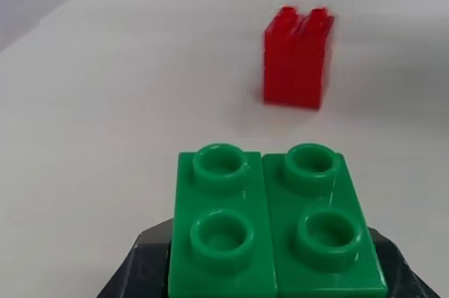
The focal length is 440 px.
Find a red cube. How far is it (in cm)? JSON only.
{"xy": [296, 40], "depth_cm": 20.6}
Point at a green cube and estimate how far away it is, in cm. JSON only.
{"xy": [222, 294], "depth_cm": 6.3}
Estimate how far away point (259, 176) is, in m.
0.08
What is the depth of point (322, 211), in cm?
6.9
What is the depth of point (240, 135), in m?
0.21
